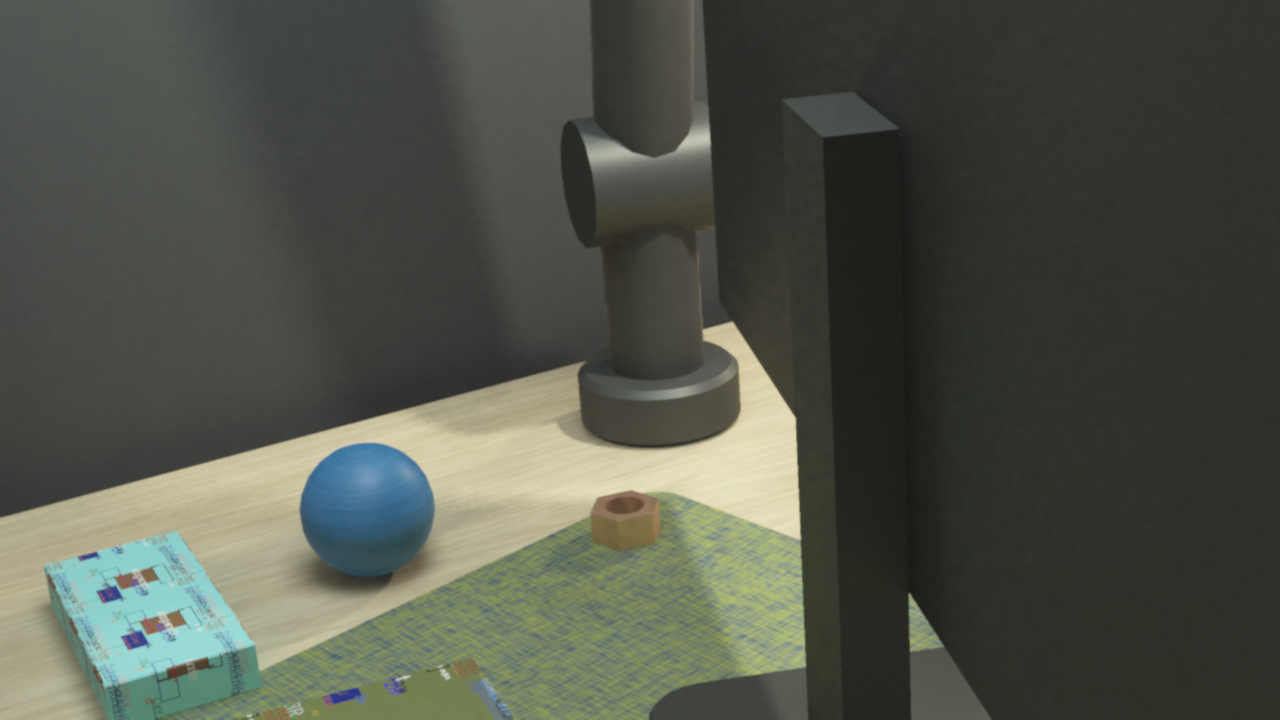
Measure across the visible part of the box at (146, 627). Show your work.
Physical size ≈ 7.0 cm
Opposite edges: (74, 649), (227, 604)
Size in pixels = sqrt((227 - 74)^2 + (649 - 604)^2) = 159 px
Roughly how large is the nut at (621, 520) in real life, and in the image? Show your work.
Physical size ≈ 3.5 cm
Opposite edges: (591, 523), (659, 518)
Size in pixels = sqrt((659 - 591)^2 + (523 - 518)^2) = 68 px
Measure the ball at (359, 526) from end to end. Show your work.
Physical size ≈ 6.5 cm
Opposite edges: (342, 571), (392, 447)
Size in pixels = sqrt((392 - 342)^2 + (571 - 447)^2) = 134 px
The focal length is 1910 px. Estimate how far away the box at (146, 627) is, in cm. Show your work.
Distance = focal length * physical size / size in pixels = 1910 * 7.0 / 159 = 84.1 cm
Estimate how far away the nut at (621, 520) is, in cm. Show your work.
Distance = focal length * physical size / size in pixels = 1910 * 3.5 / 68 = 98.3 cm
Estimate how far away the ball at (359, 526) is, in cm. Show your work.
Distance = focal length * physical size / size in pixels = 1910 * 6.5 / 134 = 92.6 cm
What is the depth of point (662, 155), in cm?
103.5
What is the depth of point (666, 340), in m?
1.076
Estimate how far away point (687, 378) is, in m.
1.083
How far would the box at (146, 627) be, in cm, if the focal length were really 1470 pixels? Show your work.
Distance = focal length * physical size / size in pixels = 1470 * 7.0 / 159 = 64.7 cm
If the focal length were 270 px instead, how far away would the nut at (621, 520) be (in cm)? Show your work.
Distance = focal length * physical size / size in pixels = 270 * 3.5 / 68 = 13.9 cm
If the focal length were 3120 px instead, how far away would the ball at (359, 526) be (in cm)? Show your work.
Distance = focal length * physical size / size in pixels = 3120 * 6.5 / 134 = 151.3 cm
